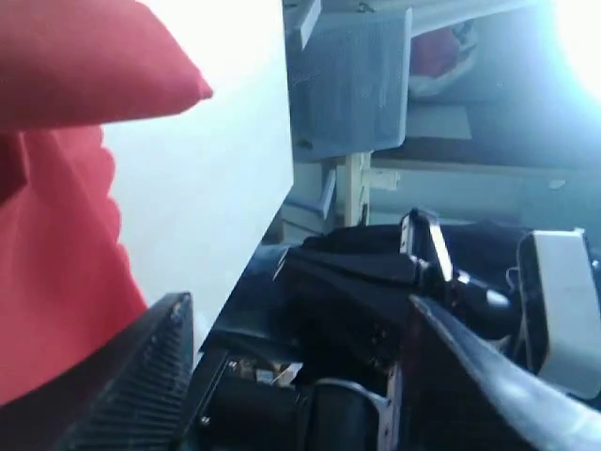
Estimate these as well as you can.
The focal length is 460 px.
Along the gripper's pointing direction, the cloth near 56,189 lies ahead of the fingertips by 14.3 centimeters.
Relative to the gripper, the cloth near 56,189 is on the left.
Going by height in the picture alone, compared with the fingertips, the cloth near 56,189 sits higher.
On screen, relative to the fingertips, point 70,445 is lower.
